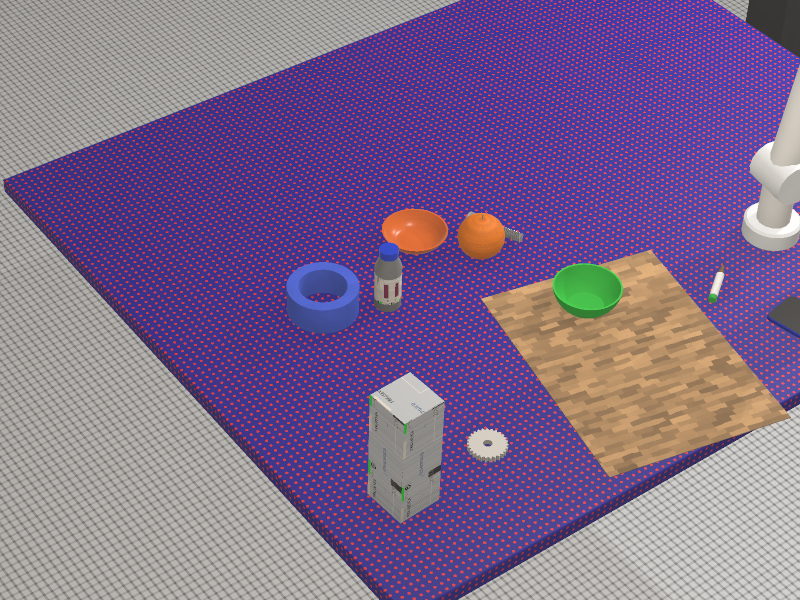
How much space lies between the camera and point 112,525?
12.077 feet

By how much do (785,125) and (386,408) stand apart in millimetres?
868

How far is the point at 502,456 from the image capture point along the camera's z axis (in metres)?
2.767

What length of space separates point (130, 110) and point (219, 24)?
1.387 feet

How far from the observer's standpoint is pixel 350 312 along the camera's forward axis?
2.953 m

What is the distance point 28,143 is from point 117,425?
974 mm

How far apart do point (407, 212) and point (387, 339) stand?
0.922 ft

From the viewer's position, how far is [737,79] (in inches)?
137.21

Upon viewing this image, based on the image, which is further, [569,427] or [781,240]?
[781,240]

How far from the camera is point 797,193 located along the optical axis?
10.048 feet

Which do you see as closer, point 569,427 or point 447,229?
point 569,427

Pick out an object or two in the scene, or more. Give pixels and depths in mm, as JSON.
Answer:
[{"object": "gear", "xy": [485, 451], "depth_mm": 2766}]

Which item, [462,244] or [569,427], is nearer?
[569,427]

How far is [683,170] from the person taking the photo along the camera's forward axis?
3.281 m

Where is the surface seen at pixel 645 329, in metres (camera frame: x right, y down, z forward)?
(0.379, 0.046, 2.979)

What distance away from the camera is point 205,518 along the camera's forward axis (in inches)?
145.69

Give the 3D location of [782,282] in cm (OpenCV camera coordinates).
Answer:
(60.9, -2.8, 307.2)

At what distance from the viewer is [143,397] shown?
3940mm
